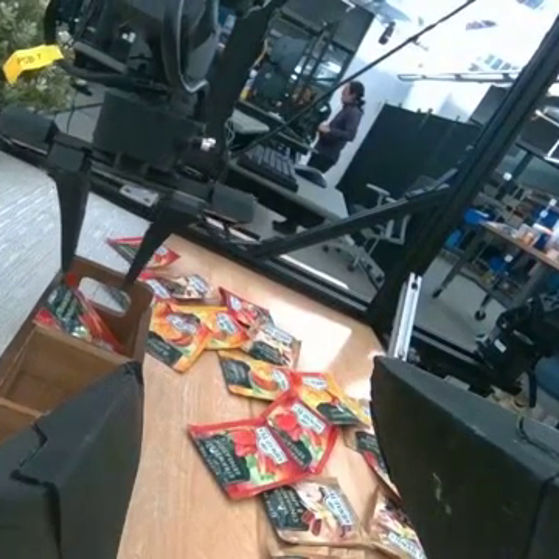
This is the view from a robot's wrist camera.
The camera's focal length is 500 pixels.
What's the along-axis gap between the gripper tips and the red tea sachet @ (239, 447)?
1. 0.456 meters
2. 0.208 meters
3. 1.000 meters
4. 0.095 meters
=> 2
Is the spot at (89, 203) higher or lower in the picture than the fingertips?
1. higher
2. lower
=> 1
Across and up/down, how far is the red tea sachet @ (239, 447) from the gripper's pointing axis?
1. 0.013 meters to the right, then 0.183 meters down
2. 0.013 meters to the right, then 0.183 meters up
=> 1
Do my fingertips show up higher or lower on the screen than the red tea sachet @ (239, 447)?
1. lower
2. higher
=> 2
